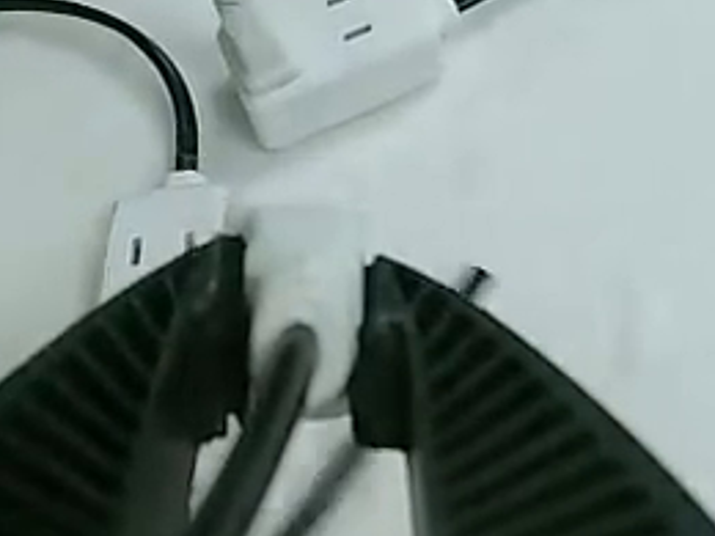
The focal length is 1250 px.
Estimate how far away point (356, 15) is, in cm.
30.6
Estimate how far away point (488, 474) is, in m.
0.10
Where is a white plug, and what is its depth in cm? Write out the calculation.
Location: (323, 64)
Opposite edges: (221, 45), (417, 87)
Apparent span = √((417 − 221)² + (87 − 45)²) = 200 px
Real span ≈ 5.0 cm
Distance = focal length × real span / apparent span = 1250 × 5.0 / 200 = 31.2 cm
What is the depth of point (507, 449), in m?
0.10
